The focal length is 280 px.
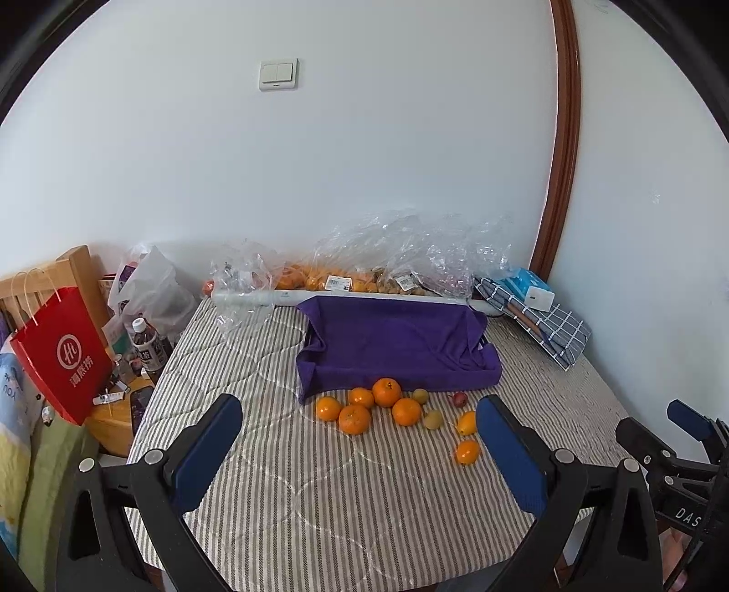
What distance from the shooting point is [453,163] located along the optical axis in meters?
0.61

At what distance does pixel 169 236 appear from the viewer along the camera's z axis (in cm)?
61.4

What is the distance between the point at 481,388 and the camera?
433 mm

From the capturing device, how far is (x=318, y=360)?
454 millimetres

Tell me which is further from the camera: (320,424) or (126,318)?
(126,318)

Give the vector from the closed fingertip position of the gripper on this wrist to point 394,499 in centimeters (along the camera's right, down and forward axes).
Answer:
(4.1, 18.2, 14.4)

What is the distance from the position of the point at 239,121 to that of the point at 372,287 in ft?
1.70

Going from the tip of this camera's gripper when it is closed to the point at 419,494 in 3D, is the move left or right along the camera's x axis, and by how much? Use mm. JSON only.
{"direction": "right", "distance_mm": 72}

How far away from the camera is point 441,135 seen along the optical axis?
57.1cm

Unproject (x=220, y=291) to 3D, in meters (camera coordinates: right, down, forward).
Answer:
(-0.272, -0.045, 0.498)

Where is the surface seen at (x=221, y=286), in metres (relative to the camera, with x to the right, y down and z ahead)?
(-0.275, -0.057, 0.503)

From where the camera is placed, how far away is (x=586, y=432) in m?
0.34

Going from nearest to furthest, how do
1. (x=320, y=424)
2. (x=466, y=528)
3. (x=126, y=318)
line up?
(x=466, y=528) < (x=320, y=424) < (x=126, y=318)

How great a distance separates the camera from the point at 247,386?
1.316 feet

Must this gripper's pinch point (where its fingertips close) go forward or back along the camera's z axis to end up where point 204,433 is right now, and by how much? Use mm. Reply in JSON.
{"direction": "back", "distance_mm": 53}

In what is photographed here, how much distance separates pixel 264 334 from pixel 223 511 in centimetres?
33.6

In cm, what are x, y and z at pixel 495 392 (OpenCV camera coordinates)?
(23.0, 13.3, 42.4)

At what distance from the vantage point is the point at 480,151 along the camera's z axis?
23.57 inches

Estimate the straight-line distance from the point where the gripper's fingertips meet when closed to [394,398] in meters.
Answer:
0.27

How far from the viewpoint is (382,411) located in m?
0.39

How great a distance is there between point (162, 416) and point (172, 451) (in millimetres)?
368

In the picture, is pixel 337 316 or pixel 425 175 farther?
pixel 425 175

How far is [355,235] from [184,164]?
486 mm

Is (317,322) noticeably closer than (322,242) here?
Yes

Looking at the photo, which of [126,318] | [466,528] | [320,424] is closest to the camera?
[466,528]

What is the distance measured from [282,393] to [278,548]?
0.23 m

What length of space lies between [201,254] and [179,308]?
0.517ft
